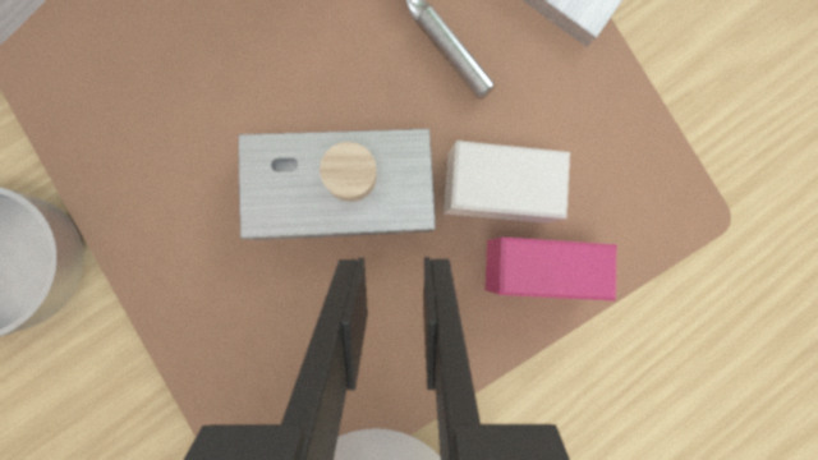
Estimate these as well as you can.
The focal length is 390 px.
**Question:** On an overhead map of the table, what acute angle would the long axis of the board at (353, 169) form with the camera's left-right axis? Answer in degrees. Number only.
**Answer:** 3

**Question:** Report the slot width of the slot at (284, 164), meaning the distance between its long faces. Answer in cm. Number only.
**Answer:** 0.6

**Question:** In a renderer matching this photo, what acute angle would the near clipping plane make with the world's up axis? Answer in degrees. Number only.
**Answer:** 84

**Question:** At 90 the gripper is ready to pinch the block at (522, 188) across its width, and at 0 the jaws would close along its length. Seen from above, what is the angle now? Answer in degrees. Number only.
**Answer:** 5

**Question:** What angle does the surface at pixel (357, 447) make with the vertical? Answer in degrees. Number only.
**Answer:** 4

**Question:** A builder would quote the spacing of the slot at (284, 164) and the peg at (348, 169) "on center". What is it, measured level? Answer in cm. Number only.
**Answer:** 2.6

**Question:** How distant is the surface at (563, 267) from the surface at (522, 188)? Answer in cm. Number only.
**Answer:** 3.5

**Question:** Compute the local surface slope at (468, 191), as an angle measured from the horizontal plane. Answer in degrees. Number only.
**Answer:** 0

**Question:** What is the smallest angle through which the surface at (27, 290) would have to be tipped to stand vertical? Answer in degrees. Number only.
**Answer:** 90

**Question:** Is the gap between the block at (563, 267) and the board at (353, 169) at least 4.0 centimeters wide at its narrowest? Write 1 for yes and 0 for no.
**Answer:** 0

